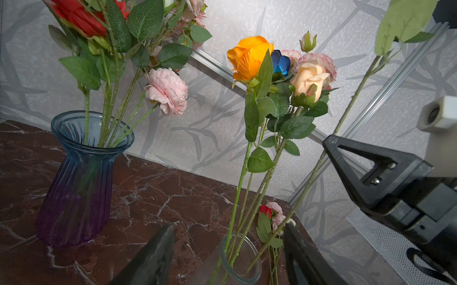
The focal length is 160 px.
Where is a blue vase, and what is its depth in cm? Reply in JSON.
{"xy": [73, 216], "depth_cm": 27.1}
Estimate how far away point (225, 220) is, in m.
0.550
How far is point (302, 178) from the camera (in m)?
0.887
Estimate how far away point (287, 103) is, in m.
0.251
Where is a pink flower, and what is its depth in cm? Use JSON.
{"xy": [165, 89], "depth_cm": 24.9}
